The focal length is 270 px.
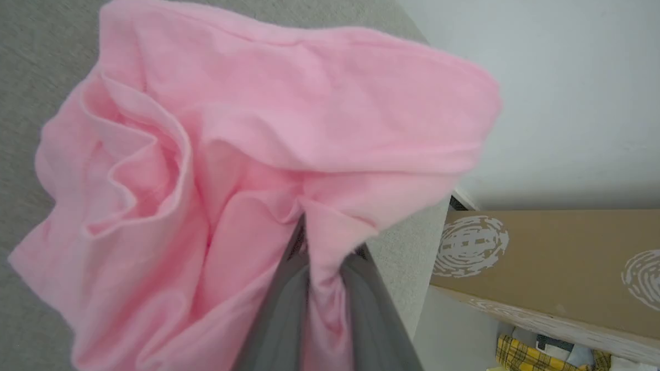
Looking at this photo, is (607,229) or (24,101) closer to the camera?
(24,101)

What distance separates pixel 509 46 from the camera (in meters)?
0.424

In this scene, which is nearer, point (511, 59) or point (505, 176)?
point (511, 59)

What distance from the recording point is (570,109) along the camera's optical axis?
1.567 feet

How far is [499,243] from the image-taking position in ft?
2.246

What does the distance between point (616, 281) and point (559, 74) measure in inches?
15.03

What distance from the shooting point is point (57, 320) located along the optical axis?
11.8cm

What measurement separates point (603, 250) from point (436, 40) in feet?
1.728

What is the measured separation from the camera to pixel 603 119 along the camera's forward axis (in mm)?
466

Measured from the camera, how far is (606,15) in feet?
1.093

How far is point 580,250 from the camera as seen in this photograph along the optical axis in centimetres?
56.5

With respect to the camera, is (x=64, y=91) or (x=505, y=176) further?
(x=505, y=176)

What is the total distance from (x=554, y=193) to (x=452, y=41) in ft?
1.745

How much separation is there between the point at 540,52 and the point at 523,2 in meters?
0.090

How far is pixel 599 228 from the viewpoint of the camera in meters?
0.551

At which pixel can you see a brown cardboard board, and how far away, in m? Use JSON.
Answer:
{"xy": [554, 261], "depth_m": 0.596}

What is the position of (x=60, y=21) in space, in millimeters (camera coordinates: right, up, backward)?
(-127, 77, -119)

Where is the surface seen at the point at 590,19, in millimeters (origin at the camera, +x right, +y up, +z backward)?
(348, 223, -345)
